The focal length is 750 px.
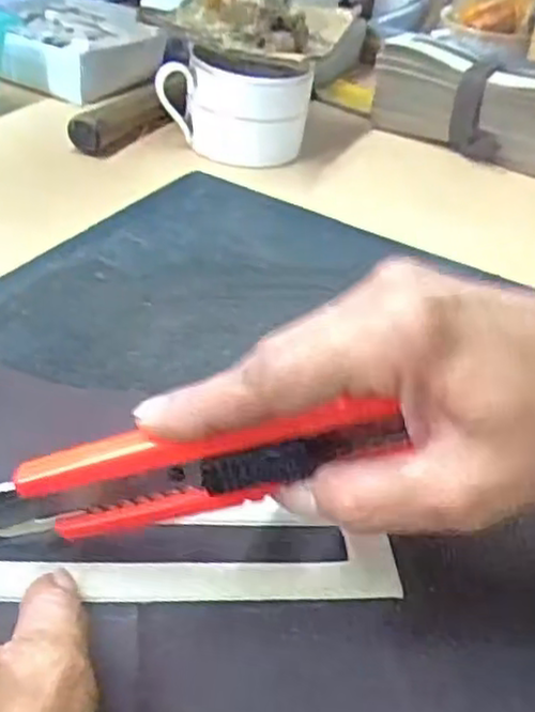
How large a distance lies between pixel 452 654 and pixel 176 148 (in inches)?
15.96

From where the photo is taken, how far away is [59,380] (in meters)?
0.288

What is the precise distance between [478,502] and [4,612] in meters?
0.135

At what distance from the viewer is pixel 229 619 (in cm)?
21.7

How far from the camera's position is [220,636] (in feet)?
0.697

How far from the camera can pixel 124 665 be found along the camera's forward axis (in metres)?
0.202

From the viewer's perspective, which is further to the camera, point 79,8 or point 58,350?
point 79,8

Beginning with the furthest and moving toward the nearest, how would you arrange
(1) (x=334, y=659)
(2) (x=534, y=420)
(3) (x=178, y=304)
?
1. (3) (x=178, y=304)
2. (1) (x=334, y=659)
3. (2) (x=534, y=420)

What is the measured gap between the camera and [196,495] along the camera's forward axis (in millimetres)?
218

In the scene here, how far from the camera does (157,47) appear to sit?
1.904ft

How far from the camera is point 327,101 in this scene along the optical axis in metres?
0.631

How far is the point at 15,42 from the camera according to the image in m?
0.545

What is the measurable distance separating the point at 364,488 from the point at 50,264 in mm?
215

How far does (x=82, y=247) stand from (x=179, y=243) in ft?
0.157

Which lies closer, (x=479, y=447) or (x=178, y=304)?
(x=479, y=447)

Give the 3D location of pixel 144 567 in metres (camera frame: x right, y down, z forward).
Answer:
(-0.038, 0.065, 0.227)

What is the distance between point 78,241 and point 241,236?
83 millimetres

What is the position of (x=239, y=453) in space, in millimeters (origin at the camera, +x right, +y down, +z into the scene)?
(-8, 28, 210)

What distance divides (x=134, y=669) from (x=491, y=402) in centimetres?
11.8

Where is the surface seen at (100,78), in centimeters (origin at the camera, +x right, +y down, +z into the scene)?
(-12.4, -20.5, 55.8)

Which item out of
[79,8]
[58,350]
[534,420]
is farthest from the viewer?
[79,8]

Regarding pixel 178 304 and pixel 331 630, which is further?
pixel 178 304

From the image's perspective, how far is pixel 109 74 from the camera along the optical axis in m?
0.563
